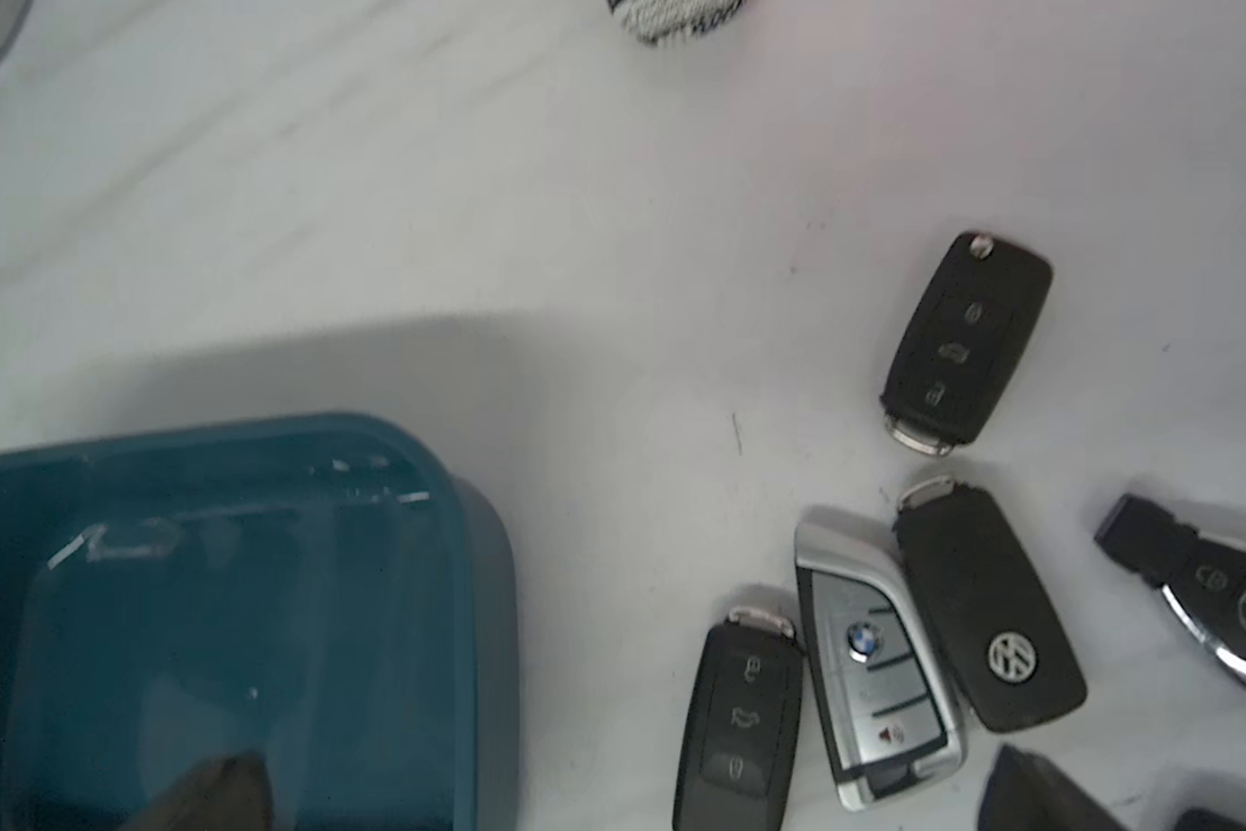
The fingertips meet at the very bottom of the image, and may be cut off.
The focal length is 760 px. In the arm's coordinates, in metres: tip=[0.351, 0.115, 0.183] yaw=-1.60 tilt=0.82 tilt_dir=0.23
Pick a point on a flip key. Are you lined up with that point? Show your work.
Flip key: pixel (736, 731)
Going straight down, the gripper lands at: (761, 701)
Offset right in the picture ≈ -0.008 m
Offset up in the picture ≈ -0.008 m
Picture right, in the arm's axes = (cos(yaw), sin(yaw)) = (cos(-1.60), sin(-1.60)) = (-0.029, -1.000)
Picture up, in the arm's axes = (-sin(yaw), cos(yaw)) = (1.000, -0.029)
Move = offset right × picture right + offset up × picture up = -0.008 × (-0.029, -1.000) + (-0.008) × (1.000, -0.029) = (-0.008, 0.008) m
Target = tip + move = (0.351, 0.115) + (-0.008, 0.008) = (0.343, 0.123) m
Distance to move = √((-0.008)² + 0.008²) = 0.011 m
Lined up (within 0.02 m)? 0.011 < 0.02, so yes
